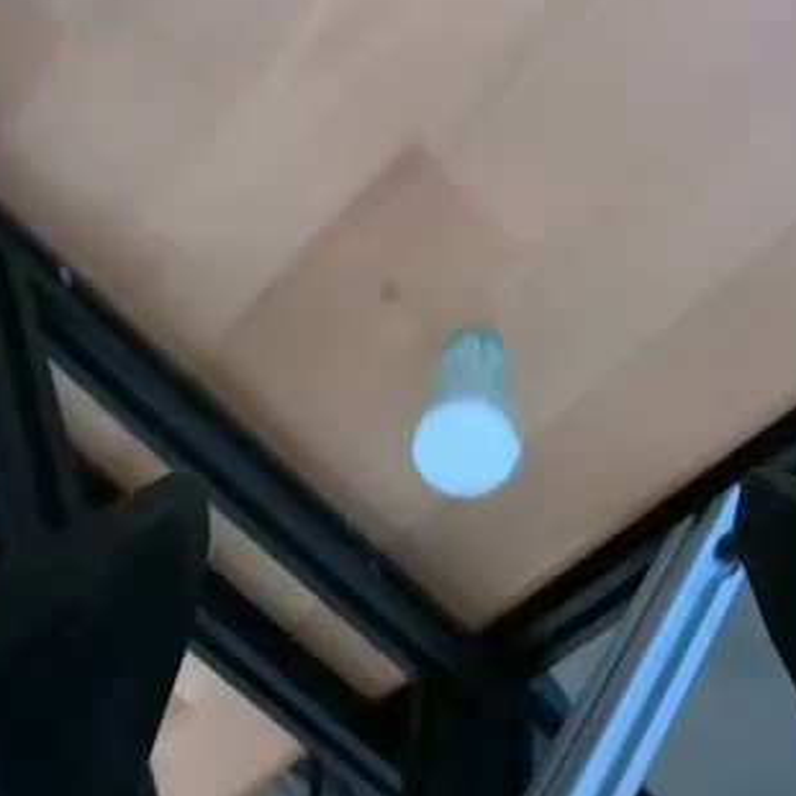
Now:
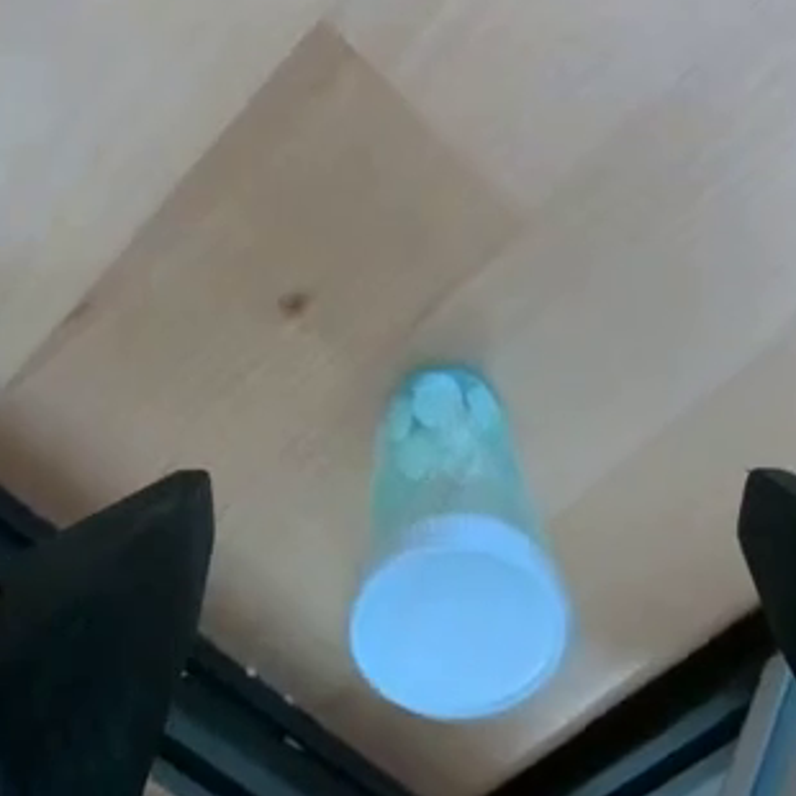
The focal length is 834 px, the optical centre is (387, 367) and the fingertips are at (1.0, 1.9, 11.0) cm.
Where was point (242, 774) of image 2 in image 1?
[349, 578]
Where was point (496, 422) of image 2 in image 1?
[501, 361]
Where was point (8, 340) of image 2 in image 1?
[222, 308]
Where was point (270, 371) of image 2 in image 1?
[375, 328]
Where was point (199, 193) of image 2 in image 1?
[338, 230]
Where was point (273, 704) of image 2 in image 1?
[363, 539]
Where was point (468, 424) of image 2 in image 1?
[484, 362]
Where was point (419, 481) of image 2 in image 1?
[451, 384]
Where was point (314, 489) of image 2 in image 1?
[396, 400]
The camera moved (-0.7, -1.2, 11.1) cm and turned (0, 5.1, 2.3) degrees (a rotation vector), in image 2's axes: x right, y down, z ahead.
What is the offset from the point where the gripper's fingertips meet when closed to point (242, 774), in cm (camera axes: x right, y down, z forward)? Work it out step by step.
In image 1: (349, 578)
Lens distortion: small
With the camera's turn undone = (349, 578) rotated by (0, -5.1, -2.3) degrees = (283, 582)
Shift in y = 582 - 774 = -192 px
Pixels from centre = 582 - 367 = 215 px
Depth = (focal length * move down - pixels from centre * move ahead) / shift = (834 * (-1.2) - 215 * 11.1) / (-192) = (-1000.8 - 2386.5) / (-192) = -3387.3 / (-192) = 17.6 cm
Right of the camera = (x - centre x) * depth / focal length = (242 - 387) * 17.6 / 834 = -3.1 cm
Down from the camera = (y - centre y) * depth / focal length = (774 - 367) * 17.6 / 834 = 8.6 cm
Offset = (right, down, depth) - fingertips = (-3.1, 8.6, 17.6) - (1.0, 1.9, 11.0) = (-4.1, 6.7, 6.6) cm
Between the fingers? no
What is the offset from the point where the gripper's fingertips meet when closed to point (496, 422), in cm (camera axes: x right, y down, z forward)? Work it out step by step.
In image 1: (501, 361)
Lens distortion: small
With the camera's turn undone = (501, 361) rotated by (0, -5.1, -2.3) degrees = (426, 358)
Shift in x = 426 - 496 = -70 px
Pixels from centre = 426 - 387 = 39 px
Depth = (focal length * move right - pixels from centre * move ahead) / shift = (834 * (-0.7) - 39 * 11.1) / (-70) = (-583.8 - 432.9) / (-70) = -1016.7 / (-70) = 14.5 cm
Right of the camera = (x - centre x) * depth / focal length = (496 - 387) * 14.5 / 834 = 1.9 cm
Down from the camera = (y - centre y) * depth / focal length = (422 - 367) * 14.5 / 834 = 1.0 cm
Offset = (right, down, depth) - fingertips = (1.9, 1.0, 14.5) - (1.0, 1.9, 11.0) = (0.9, -0.9, 3.5) cm
Between the fingers? no
